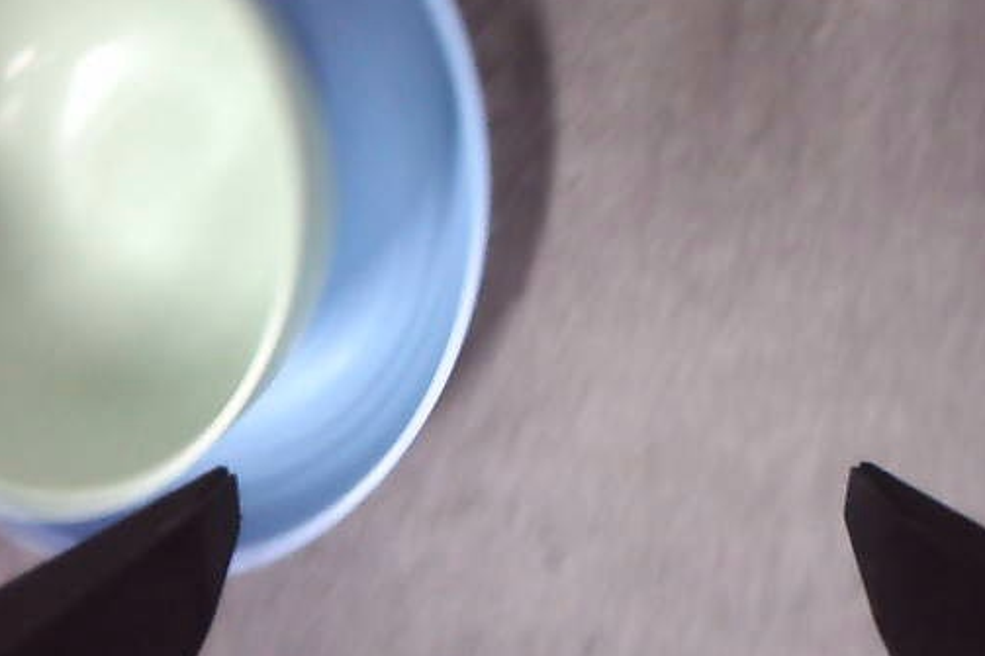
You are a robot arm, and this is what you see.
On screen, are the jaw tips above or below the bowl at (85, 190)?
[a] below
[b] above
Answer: a
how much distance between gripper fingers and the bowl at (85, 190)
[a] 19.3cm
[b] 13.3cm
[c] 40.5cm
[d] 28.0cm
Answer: a
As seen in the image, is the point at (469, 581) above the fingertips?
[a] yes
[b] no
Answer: b
